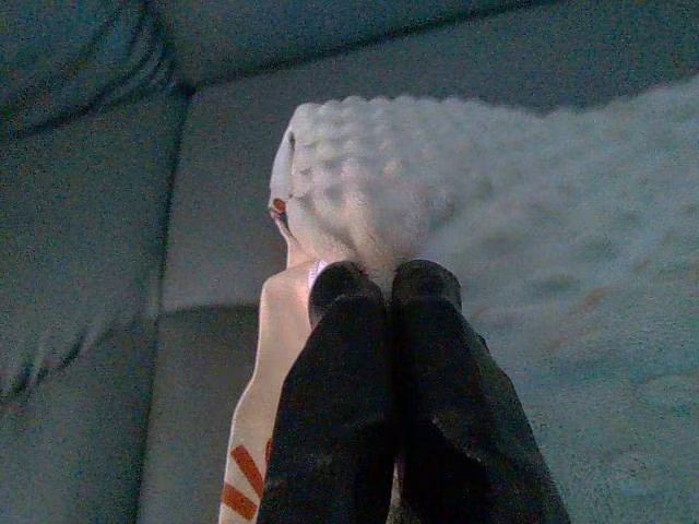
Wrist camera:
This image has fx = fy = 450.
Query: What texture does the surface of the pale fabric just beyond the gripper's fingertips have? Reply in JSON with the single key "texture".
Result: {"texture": "bumpy"}
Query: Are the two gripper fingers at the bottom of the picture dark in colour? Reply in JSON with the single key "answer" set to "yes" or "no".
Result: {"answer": "yes"}
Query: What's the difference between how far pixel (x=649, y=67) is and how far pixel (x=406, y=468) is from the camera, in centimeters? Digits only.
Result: 26.3
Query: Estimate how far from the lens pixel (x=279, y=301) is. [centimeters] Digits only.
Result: 12.1
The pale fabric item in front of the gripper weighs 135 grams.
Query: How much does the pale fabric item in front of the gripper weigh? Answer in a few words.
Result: 135 grams
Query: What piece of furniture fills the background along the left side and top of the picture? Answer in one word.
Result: Sofa
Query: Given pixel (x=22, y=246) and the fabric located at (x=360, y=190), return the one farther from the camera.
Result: pixel (x=22, y=246)
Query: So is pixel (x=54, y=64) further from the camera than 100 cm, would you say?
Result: No.
